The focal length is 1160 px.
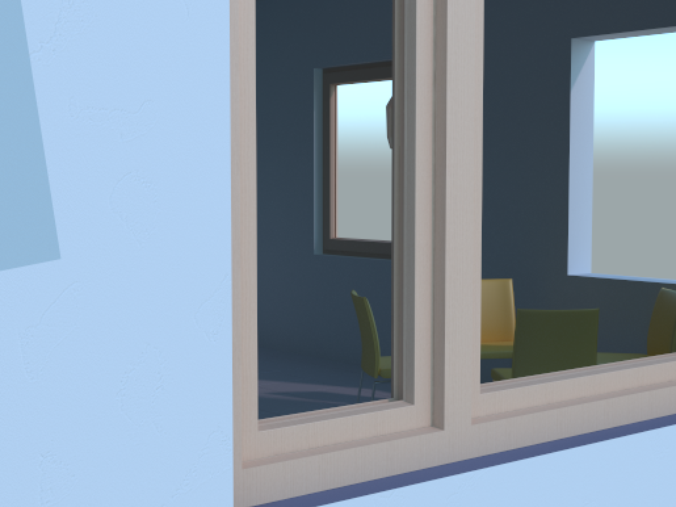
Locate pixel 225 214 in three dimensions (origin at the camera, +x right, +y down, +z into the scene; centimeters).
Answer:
(-16, -6, 170)

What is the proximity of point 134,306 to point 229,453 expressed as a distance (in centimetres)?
28

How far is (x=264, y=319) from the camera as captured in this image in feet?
27.9

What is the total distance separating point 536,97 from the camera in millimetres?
6402

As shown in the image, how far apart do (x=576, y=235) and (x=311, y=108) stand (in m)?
2.39

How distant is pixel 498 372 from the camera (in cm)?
511

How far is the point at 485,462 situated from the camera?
6.92 ft

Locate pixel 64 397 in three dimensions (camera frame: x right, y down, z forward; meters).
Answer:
(-0.36, 0.19, 1.55)

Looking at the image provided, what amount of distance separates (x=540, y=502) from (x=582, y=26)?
439cm

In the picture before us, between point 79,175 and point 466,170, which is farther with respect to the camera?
point 466,170

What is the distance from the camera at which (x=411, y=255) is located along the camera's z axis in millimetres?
2066

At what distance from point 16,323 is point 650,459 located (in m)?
1.42

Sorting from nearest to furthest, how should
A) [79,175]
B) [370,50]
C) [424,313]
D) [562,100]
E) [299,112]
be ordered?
[79,175] → [424,313] → [562,100] → [370,50] → [299,112]

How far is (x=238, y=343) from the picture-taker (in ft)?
5.91

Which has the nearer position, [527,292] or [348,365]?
[527,292]

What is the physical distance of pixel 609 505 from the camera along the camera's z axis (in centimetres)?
231

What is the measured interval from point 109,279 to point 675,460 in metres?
1.39

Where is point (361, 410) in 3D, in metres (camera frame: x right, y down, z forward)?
(0.04, 0.27, 2.02)

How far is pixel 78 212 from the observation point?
1549mm

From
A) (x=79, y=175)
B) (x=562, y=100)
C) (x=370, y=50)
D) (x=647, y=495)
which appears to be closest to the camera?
(x=79, y=175)

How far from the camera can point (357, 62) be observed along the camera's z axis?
7566 millimetres

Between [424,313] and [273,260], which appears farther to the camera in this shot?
[273,260]

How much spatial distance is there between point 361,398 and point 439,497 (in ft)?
14.9
